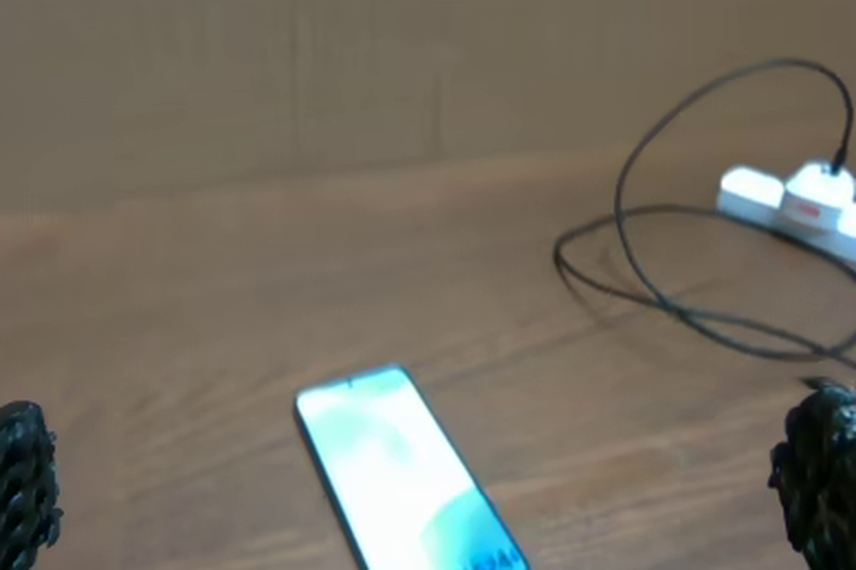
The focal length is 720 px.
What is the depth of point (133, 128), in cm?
63.0
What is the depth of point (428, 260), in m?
0.586
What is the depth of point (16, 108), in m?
0.589
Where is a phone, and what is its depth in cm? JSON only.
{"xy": [428, 535], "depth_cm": 36.1}
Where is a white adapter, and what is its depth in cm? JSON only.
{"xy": [808, 207], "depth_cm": 60.4}
